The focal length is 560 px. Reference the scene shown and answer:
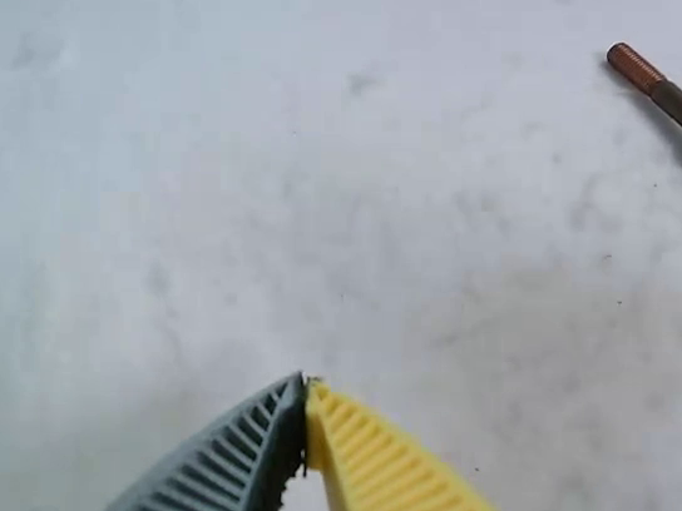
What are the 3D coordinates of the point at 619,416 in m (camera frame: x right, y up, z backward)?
(0.086, -0.050, -0.173)

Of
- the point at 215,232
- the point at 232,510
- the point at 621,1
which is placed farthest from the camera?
the point at 621,1

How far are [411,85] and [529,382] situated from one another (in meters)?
0.135

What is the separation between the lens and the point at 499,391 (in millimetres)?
178

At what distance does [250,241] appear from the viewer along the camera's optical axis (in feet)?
0.682

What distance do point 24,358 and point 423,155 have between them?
0.161 meters

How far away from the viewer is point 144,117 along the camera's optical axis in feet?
0.789

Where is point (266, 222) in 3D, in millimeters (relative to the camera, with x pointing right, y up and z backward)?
(-28, 12, -212)

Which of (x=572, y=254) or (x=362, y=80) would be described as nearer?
(x=572, y=254)

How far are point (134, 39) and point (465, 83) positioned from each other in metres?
0.153

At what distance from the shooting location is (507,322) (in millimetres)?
190

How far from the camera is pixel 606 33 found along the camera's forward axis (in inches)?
10.19

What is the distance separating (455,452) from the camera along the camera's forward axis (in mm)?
169

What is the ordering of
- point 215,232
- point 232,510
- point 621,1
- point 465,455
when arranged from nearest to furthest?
point 232,510 → point 465,455 → point 215,232 → point 621,1

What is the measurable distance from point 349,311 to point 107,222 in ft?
0.321

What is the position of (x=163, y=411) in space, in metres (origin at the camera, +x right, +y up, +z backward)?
(-0.056, -0.049, -0.177)

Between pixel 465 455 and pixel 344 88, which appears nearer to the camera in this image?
pixel 465 455

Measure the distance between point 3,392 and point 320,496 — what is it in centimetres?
10.7

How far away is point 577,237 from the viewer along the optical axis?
0.205 meters

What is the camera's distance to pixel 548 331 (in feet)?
0.616

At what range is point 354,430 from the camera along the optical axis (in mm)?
104

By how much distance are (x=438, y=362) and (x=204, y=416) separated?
0.076 m
